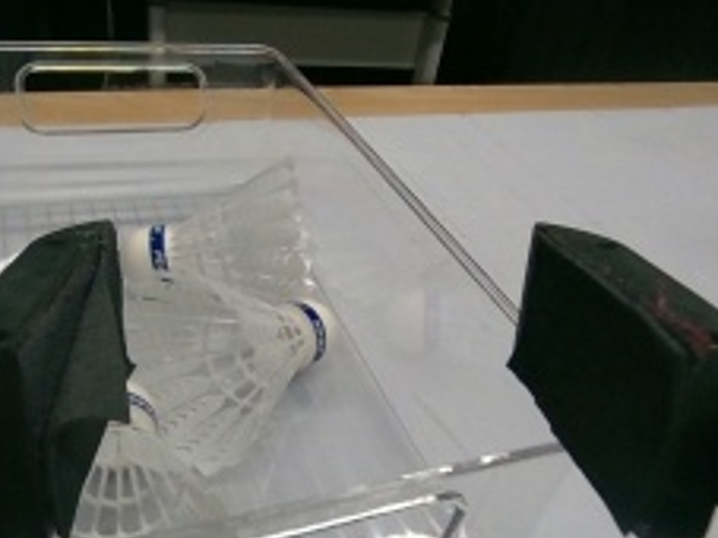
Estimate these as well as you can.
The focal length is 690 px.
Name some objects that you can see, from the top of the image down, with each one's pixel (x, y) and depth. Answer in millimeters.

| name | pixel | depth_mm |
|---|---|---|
| white shuttlecock | [254, 238] | 268 |
| white shuttlecock | [216, 359] | 230 |

